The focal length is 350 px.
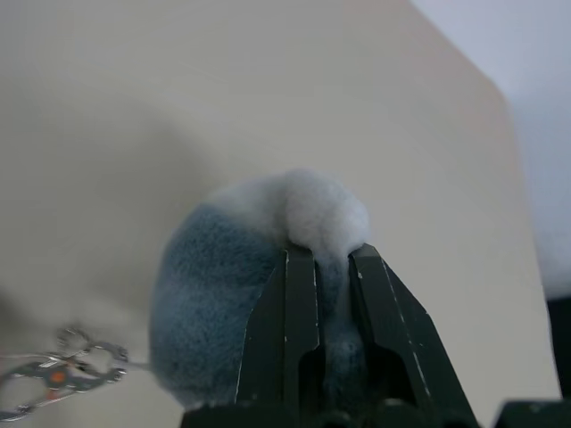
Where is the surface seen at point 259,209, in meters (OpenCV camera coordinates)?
(-0.006, -0.001, 0.104)

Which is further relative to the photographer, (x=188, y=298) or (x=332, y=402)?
(x=188, y=298)

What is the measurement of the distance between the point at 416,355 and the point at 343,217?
0.037m

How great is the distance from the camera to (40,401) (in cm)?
12.1

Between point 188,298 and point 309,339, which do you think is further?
point 188,298

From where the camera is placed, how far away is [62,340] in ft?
0.434

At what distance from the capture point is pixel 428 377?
0.059 meters

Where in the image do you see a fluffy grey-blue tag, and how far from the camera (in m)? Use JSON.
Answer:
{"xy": [223, 303], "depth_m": 0.093}

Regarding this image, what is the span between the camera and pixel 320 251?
0.084 meters

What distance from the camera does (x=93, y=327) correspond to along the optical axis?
139 millimetres

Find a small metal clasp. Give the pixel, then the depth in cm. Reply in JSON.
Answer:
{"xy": [62, 379], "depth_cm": 12.7}

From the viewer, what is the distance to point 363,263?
8.0cm

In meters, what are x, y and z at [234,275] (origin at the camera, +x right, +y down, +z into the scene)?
(-0.013, 0.017, 0.096)

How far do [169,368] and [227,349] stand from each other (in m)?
0.017

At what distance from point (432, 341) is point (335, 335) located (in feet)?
0.064

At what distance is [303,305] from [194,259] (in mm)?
44

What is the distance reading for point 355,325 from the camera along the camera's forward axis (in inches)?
2.96

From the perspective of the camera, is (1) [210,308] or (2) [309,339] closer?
(2) [309,339]

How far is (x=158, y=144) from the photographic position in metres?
0.184
